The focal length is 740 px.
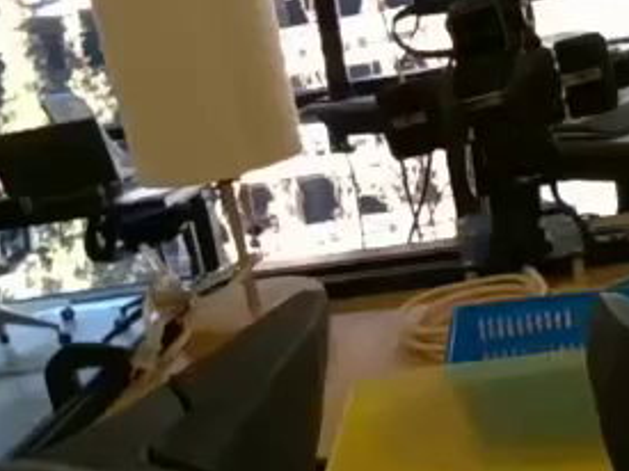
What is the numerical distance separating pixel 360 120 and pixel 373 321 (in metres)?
0.707

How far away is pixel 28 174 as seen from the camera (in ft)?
7.587

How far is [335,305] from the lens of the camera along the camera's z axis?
0.782 meters

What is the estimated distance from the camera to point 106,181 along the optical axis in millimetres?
2307

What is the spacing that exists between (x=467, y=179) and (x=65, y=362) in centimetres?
42.0

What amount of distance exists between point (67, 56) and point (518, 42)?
129.12 inches

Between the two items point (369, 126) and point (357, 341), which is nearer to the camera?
point (357, 341)

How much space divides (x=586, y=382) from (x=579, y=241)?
34.1 centimetres

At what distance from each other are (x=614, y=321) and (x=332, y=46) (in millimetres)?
1396

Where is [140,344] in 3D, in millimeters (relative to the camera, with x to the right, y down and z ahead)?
(-158, 99, 708)

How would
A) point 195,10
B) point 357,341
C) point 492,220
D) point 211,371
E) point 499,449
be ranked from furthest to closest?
1. point 492,220
2. point 357,341
3. point 195,10
4. point 499,449
5. point 211,371

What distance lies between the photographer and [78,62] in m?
3.522

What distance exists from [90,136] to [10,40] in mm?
1558

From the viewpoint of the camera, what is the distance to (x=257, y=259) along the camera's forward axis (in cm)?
80.3

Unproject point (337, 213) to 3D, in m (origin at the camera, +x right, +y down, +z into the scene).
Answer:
(0.091, -0.083, 2.735)

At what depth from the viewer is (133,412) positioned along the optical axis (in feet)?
0.233

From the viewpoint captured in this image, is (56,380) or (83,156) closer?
(56,380)

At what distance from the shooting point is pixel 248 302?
719 mm

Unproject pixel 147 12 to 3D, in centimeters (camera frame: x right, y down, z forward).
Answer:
(-13.3, -18.1, 60.4)

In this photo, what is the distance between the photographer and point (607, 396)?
0.311ft

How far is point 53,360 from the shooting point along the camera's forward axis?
0.705m

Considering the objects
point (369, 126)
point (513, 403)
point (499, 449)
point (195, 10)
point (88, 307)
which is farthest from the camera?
point (88, 307)
